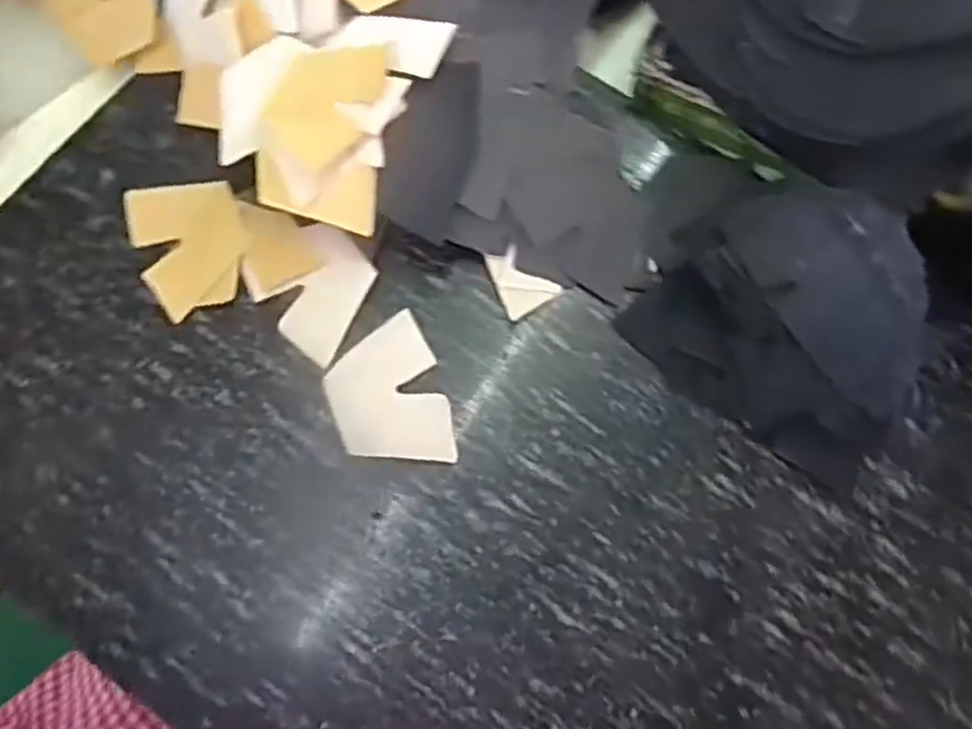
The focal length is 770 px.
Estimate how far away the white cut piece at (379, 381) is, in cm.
39.6
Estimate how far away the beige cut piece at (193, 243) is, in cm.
42.2
